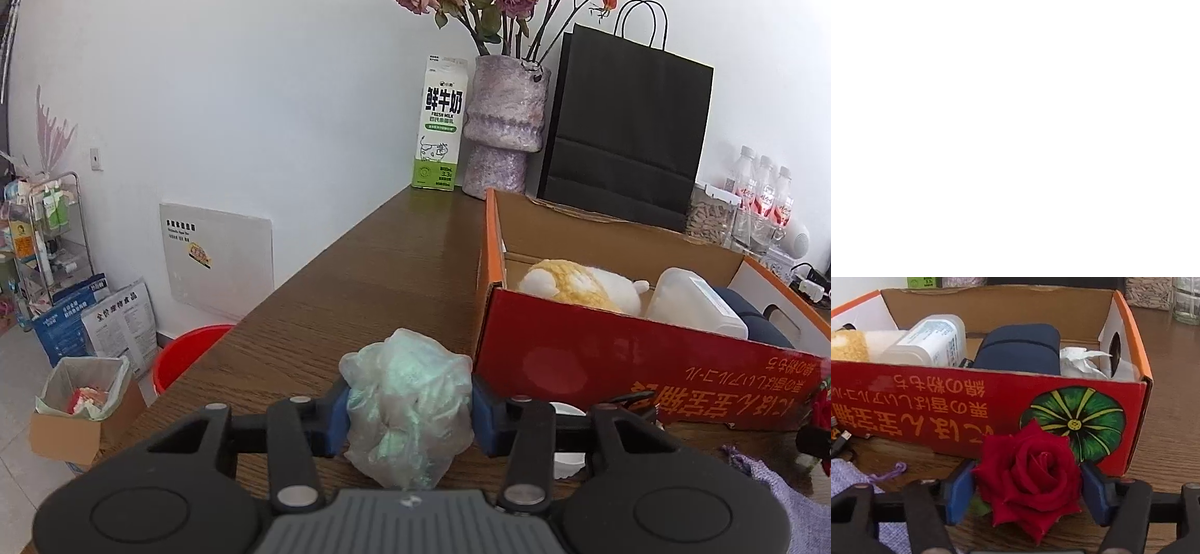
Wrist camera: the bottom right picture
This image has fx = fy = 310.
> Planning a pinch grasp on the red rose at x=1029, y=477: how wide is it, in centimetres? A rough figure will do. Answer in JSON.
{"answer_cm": 4}
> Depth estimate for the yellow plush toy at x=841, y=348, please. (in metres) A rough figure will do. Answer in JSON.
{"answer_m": 0.25}
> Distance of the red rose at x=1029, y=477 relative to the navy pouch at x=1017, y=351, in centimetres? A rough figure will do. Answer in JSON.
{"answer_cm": 13}
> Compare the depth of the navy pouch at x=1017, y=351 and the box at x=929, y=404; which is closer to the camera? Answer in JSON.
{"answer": "box"}
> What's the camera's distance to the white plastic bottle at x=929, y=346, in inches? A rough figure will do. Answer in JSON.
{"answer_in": 9}
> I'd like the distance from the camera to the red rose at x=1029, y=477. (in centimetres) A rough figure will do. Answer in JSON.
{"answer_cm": 12}
